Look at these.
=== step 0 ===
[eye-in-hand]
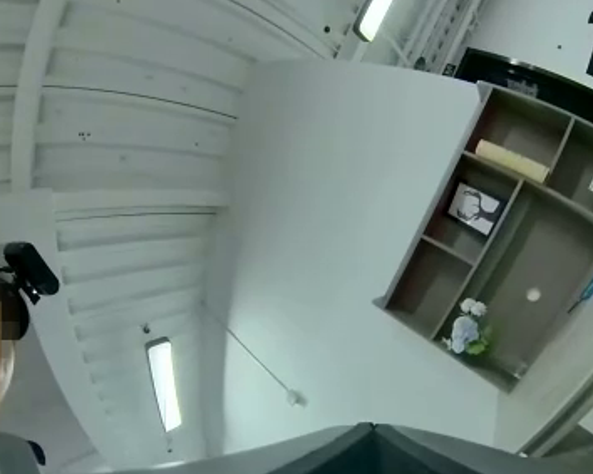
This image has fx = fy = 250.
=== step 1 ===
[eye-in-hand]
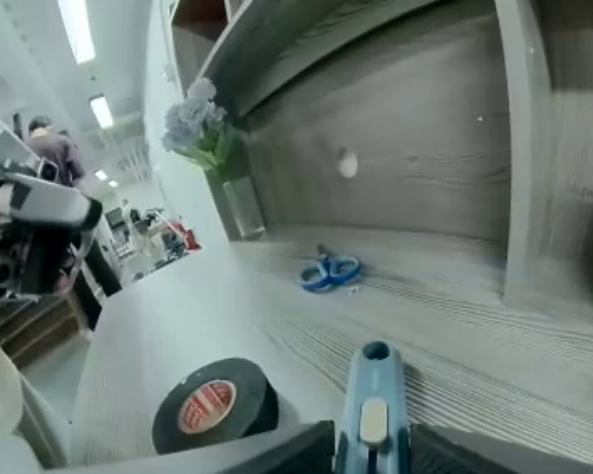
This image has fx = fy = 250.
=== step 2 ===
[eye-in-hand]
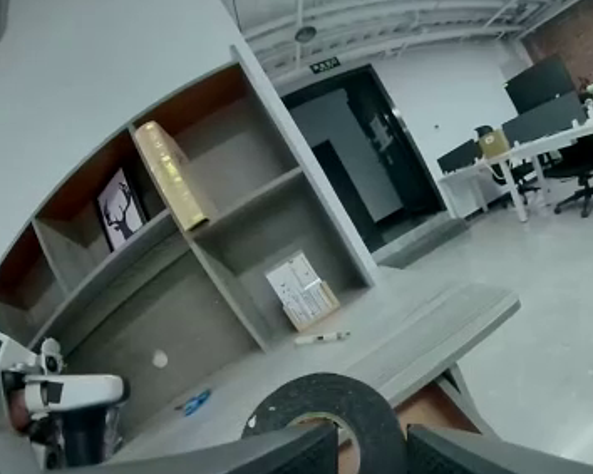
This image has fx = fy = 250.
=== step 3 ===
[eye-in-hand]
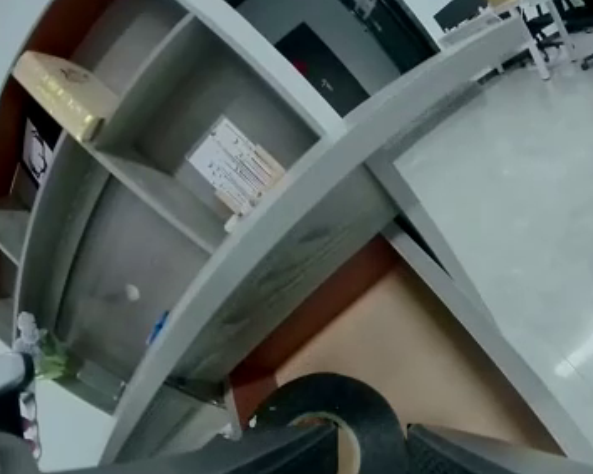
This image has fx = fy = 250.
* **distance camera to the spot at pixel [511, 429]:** 7.8 centimeters.
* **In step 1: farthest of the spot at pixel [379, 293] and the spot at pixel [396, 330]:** The spot at pixel [379, 293].
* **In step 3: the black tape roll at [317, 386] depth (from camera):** 10.7 centimeters.
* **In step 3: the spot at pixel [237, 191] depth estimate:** 42.4 centimeters.
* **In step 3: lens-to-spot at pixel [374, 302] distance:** 19.6 centimeters.
